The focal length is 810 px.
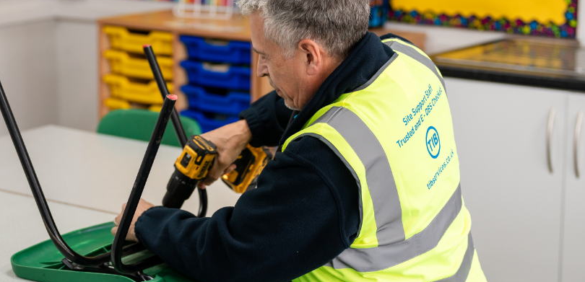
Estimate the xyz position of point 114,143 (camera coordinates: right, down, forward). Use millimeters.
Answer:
(-532, 9, 2393)

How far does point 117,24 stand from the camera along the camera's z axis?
3.48 m

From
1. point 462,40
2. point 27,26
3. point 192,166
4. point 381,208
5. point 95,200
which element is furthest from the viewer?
point 27,26

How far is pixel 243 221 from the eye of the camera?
50.3 inches

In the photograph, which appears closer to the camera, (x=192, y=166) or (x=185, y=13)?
(x=192, y=166)

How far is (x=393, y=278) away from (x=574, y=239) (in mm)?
1466

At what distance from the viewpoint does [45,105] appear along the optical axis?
14.2 feet

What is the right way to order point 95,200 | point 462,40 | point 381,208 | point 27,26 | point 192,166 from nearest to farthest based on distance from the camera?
1. point 381,208
2. point 192,166
3. point 95,200
4. point 462,40
5. point 27,26

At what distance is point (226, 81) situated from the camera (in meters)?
3.31

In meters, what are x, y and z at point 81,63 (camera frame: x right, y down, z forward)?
(-1.13, -0.41, 4.27)

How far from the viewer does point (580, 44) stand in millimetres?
3047

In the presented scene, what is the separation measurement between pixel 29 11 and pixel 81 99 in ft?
1.79

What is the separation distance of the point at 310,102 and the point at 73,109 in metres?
3.32

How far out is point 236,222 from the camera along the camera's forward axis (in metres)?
1.29

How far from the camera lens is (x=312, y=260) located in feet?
4.15

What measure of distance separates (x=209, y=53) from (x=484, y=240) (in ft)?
4.34

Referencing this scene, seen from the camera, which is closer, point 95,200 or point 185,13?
point 95,200

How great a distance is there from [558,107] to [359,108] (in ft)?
4.91

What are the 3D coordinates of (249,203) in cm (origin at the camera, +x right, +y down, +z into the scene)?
(-7, 10, 129)

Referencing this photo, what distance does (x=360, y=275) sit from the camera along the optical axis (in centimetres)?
133

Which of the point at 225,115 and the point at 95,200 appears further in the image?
the point at 225,115

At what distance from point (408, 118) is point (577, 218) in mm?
1483

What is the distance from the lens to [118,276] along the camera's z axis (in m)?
1.39
